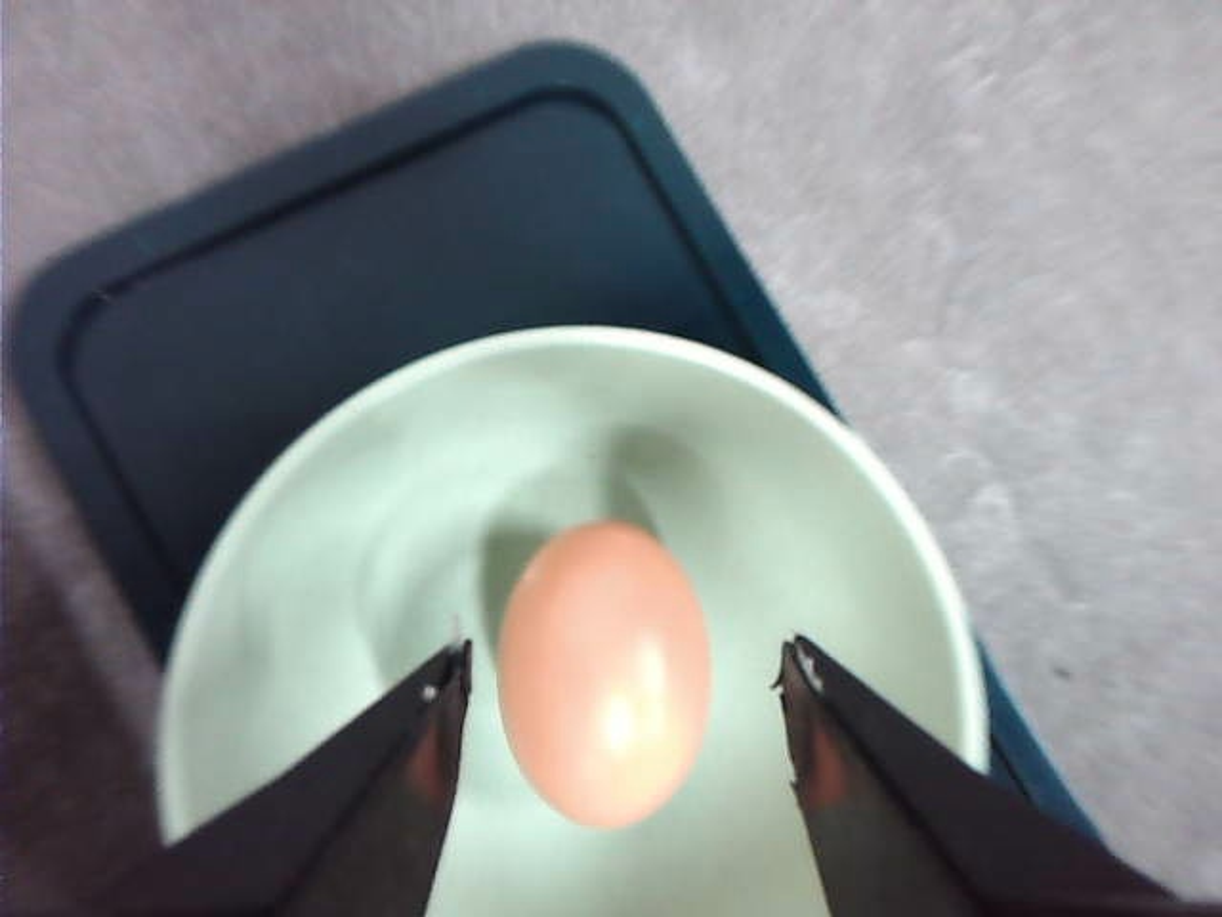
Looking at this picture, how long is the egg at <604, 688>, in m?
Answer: 0.057 meters
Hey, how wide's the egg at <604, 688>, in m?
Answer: 0.040 meters
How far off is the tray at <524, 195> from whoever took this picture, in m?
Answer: 0.223 meters
